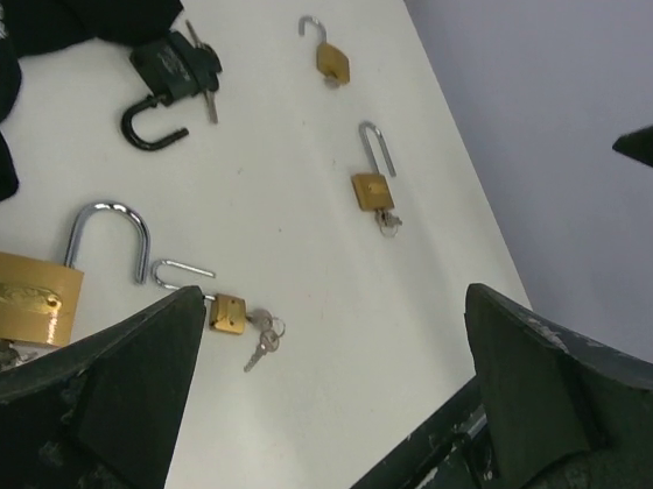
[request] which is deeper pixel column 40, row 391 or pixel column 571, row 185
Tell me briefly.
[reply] Looks like pixel column 571, row 185.
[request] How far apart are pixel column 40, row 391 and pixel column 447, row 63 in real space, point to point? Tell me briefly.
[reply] That's roughly 92.6 cm.
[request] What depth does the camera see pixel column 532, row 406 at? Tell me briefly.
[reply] Maybe 9.6 cm.
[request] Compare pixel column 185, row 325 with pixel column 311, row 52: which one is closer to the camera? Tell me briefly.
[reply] Pixel column 185, row 325 is closer.
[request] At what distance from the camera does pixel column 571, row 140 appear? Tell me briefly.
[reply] It's roughly 74.7 cm from the lens.
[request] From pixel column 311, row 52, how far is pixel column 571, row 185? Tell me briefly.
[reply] That's roughly 49.7 cm.
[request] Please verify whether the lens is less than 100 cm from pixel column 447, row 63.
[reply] yes
